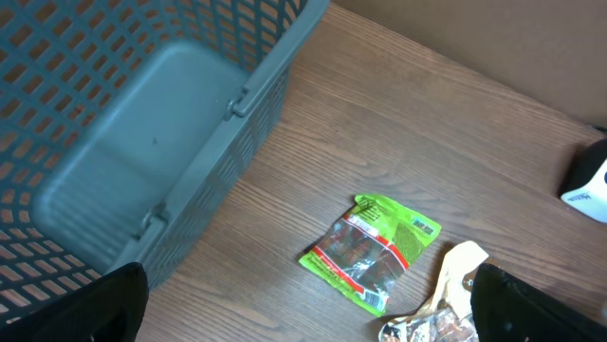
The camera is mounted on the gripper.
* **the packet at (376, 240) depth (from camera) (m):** 0.440
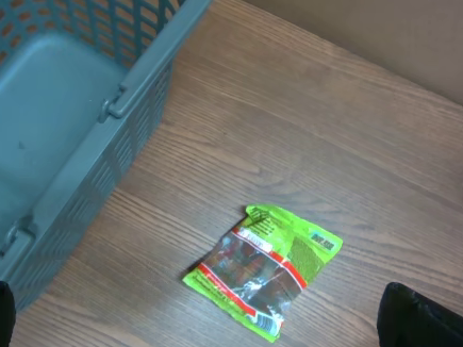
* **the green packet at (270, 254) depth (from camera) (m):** 0.443
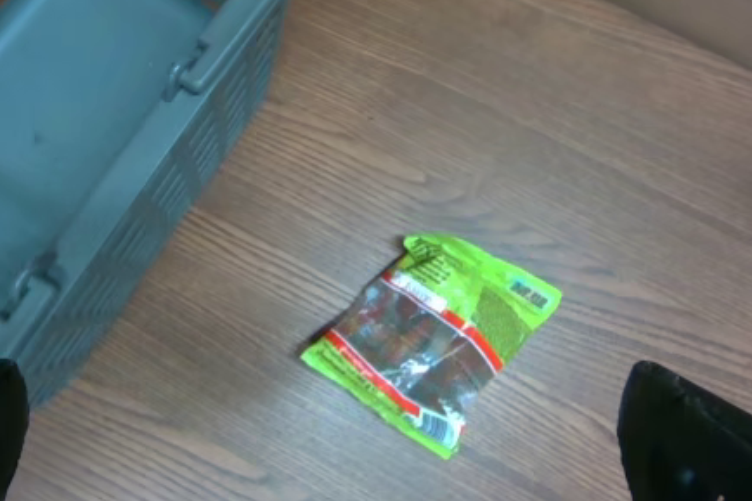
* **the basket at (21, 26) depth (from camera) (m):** 0.508
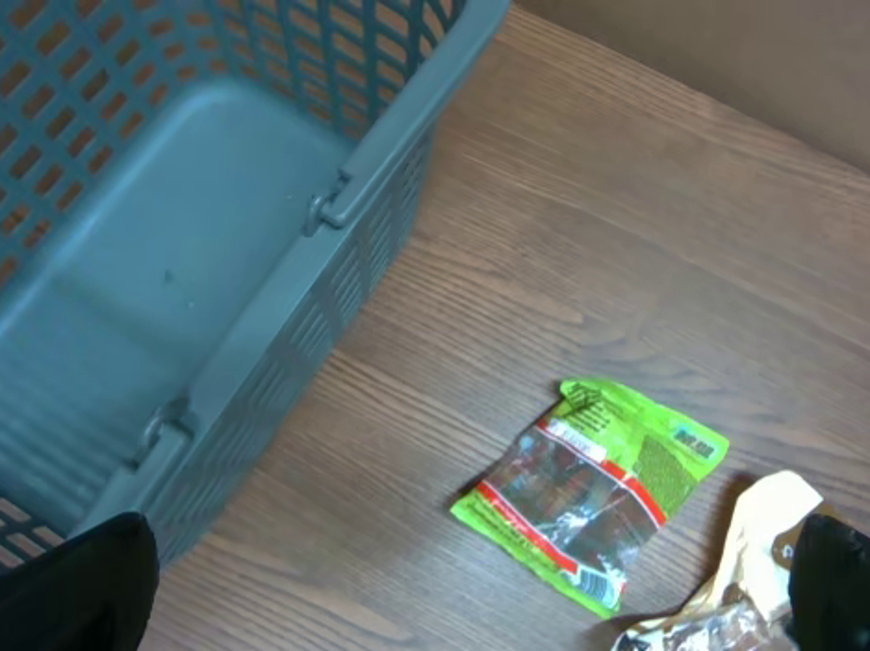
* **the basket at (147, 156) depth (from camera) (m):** 0.508
